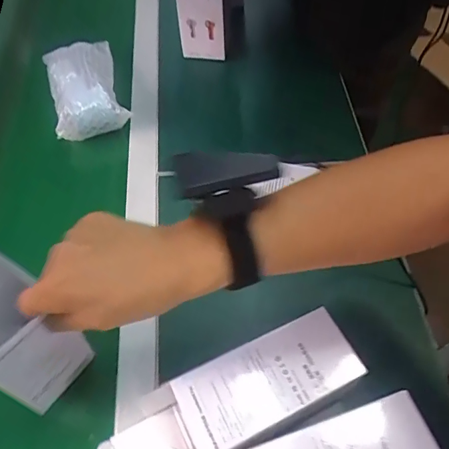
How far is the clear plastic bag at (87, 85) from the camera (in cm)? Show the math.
Endpoints: (71, 44), (99, 135)
Real span ≈ 13.6 cm
Span in the image = √((99 − 71)² + (135 − 44)²) = 95 px
Focal length ≈ 450 px
Depth = focal length × real span / span in the image = 450 × 13.6 / 95 = 64.4 cm
